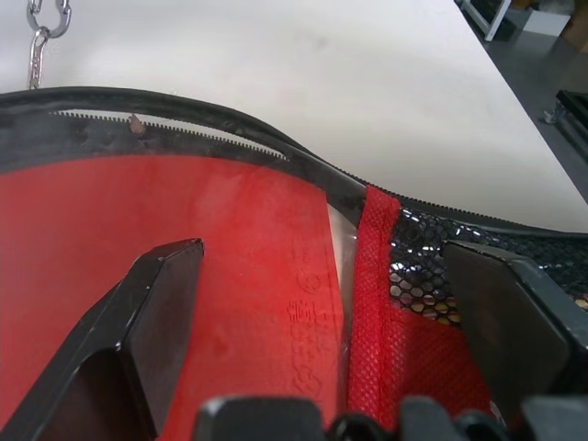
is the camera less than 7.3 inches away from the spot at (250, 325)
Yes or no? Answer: Yes
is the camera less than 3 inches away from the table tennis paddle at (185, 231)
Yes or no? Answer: No
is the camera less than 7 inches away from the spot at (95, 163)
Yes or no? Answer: Yes
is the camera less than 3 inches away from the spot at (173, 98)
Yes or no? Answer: No
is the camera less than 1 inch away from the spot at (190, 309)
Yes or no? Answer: No
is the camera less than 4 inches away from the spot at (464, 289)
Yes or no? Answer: Yes
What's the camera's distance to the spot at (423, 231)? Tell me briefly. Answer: The scene depth at the spot at (423, 231) is 4.5 inches.
